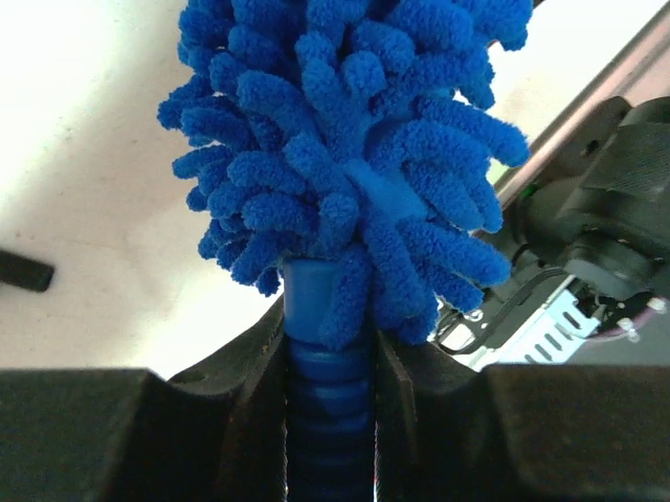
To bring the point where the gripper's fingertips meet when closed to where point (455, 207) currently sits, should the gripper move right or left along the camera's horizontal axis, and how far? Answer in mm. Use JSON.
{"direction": "right", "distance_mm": 31}

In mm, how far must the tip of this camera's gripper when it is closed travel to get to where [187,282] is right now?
176

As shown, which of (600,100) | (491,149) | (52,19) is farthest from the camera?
(600,100)

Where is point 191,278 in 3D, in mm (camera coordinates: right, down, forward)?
(-103, 20, 292)

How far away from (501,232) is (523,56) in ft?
0.424

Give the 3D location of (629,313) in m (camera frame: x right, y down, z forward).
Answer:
(0.226, 0.048, 0.312)

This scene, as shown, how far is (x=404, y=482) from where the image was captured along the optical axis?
7.2 centimetres

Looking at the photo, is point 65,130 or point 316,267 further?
point 65,130

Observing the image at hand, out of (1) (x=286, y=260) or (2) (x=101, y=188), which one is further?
(2) (x=101, y=188)

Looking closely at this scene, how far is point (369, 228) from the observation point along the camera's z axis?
0.323 feet

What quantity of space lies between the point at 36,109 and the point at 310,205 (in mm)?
281

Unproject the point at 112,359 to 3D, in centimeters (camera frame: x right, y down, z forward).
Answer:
(-15.9, 7.8, 29.2)

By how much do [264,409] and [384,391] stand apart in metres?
0.032

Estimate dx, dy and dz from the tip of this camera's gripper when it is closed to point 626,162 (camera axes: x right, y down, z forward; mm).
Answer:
(132, -57, 33)

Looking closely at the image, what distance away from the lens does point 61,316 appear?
0.944 ft

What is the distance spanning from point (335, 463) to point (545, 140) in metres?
0.287

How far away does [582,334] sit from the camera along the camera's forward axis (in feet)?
1.024

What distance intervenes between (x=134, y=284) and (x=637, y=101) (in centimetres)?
39.3

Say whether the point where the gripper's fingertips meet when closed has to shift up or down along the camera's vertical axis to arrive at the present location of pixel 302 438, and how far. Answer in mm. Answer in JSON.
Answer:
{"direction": "down", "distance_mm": 30}

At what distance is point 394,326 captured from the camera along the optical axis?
10.3 cm

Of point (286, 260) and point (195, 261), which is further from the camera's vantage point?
point (195, 261)

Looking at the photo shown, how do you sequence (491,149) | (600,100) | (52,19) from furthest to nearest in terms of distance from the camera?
(600,100), (52,19), (491,149)

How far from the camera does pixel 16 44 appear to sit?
27.6 cm

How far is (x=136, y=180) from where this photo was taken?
286mm

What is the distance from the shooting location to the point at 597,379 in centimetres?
3.4

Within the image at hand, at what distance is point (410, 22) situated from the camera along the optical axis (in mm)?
91

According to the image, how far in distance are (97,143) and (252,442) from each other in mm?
287
